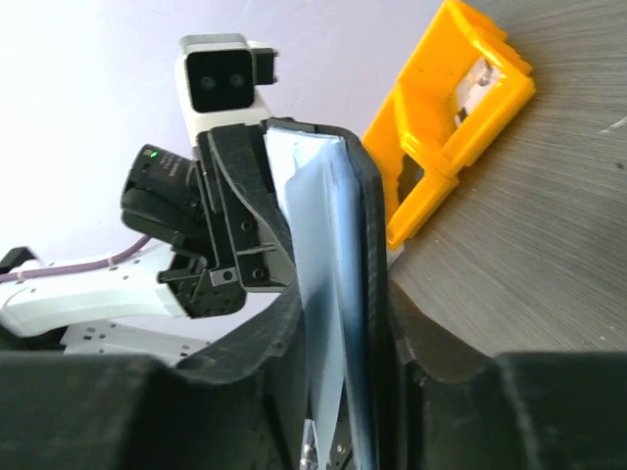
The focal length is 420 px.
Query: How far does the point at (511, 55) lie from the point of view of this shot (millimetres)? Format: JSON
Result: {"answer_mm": 380}
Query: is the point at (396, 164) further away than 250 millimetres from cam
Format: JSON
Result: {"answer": true}
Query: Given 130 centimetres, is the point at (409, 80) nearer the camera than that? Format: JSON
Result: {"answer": true}
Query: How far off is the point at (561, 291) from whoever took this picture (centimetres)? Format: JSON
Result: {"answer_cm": 28.4}
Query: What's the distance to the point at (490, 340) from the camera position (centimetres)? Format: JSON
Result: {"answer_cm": 33.8}
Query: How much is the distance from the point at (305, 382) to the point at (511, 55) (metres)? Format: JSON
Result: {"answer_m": 0.387}
